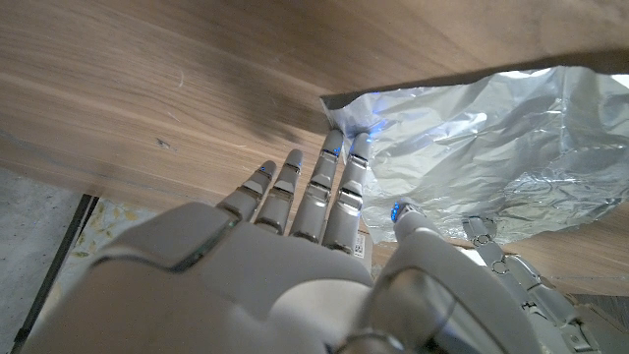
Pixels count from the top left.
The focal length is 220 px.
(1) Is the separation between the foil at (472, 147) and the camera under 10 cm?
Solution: Nope.
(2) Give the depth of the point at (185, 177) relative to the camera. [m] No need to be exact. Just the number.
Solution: 0.34
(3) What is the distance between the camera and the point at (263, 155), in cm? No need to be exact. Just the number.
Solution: 24
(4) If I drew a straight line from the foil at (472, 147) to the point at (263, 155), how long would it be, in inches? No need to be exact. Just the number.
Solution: 8
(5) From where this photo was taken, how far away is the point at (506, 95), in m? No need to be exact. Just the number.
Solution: 0.13
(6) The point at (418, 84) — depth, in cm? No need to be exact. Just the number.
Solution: 13
